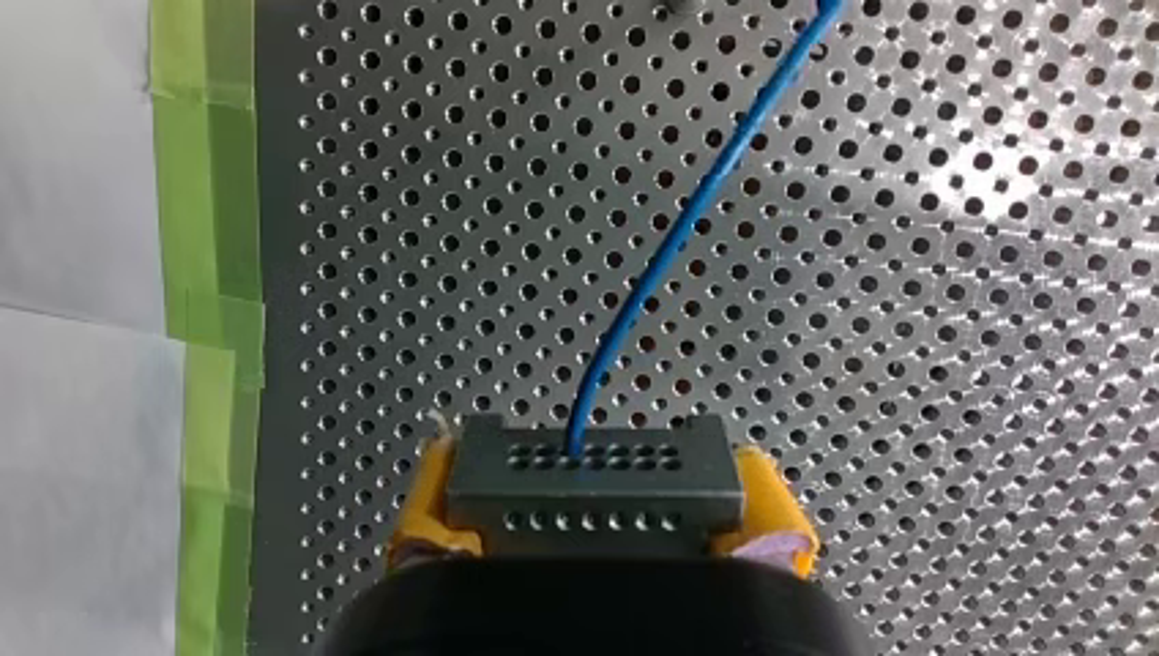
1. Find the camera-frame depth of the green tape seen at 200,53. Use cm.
38.4 cm from the camera.
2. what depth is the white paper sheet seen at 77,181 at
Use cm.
Roughly 40.5 cm.
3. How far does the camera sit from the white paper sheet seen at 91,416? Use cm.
44.2 cm, roughly.
